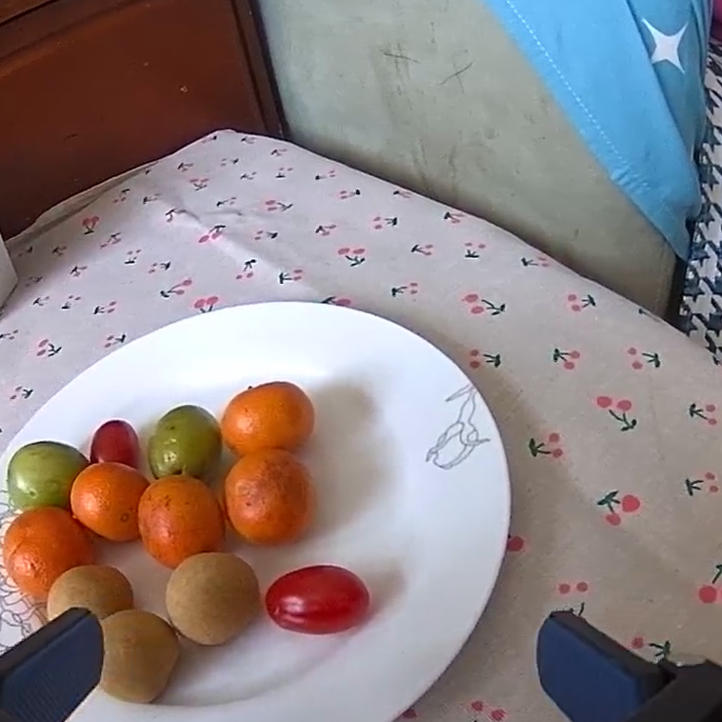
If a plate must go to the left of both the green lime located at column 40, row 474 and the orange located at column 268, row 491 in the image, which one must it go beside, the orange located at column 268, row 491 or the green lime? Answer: The green lime.
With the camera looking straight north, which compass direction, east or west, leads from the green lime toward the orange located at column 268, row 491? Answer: East.
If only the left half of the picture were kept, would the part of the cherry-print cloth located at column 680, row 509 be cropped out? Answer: Yes.
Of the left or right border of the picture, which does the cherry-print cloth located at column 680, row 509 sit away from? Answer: Left.
